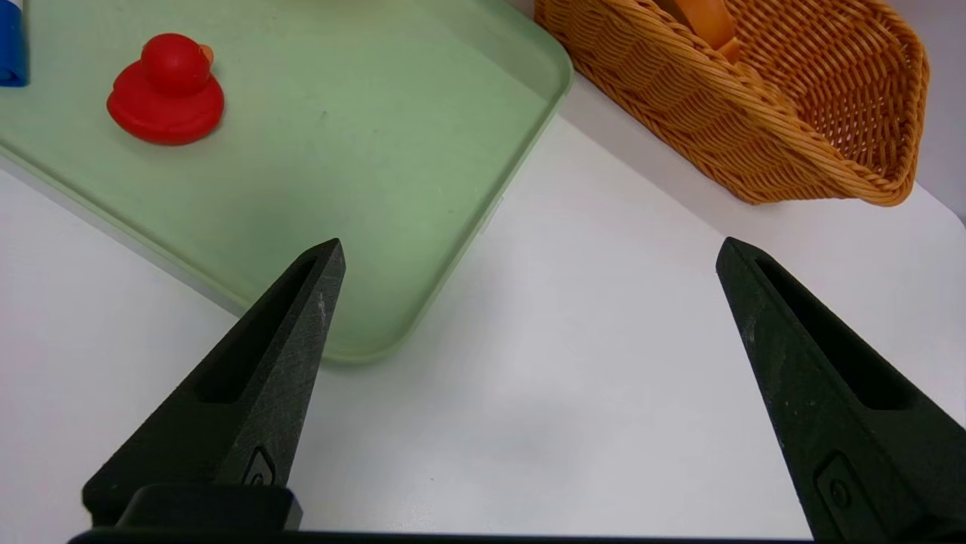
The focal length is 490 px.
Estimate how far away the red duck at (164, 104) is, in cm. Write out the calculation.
True size ≈ 5.0 cm
Edge pixels: (148, 141), (193, 41)
Apparent size = √((193 - 148)² + (141 - 41)²) = 110 px
Distance from the camera = focal length × true size / apparent size = 490 × 5.0 / 110 = 22.3 cm
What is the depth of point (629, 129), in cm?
35.7
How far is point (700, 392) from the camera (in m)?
0.301
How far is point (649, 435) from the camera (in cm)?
27.9
